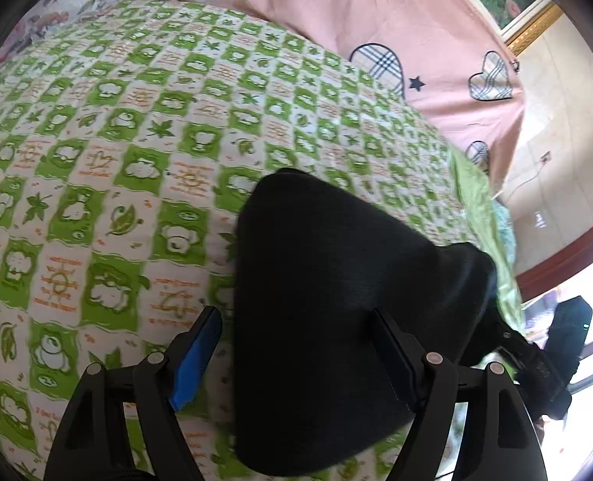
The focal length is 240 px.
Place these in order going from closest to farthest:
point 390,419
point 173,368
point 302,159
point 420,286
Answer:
point 173,368 → point 390,419 → point 420,286 → point 302,159

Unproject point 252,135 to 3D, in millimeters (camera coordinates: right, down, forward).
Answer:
(-45, -108, 225)

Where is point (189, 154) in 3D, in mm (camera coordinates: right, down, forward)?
(-89, -73, 177)

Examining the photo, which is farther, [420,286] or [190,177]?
[190,177]

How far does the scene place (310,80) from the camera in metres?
0.323

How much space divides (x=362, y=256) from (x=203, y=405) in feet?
0.407

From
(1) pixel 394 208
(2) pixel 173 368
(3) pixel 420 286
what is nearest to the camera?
(2) pixel 173 368

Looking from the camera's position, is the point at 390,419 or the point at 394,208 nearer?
the point at 390,419

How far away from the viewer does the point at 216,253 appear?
0.511 ft

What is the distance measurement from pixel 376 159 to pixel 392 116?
16.9 cm

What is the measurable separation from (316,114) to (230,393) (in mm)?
342

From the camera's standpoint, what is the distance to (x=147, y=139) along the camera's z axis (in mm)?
160

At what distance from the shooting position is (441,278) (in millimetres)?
144

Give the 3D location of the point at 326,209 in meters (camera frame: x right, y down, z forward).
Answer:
(0.016, -0.017, 0.126)

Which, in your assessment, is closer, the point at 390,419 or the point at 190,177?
the point at 390,419

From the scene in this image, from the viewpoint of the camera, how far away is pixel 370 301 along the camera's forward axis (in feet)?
0.383

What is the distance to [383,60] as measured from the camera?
39.3 centimetres

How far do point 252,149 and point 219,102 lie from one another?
0.078 m

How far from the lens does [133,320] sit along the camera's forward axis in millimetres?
106

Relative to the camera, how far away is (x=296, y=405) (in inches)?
3.50

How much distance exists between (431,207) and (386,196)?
0.392 ft

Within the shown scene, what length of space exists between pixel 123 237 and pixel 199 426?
124mm

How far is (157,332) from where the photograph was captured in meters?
0.111
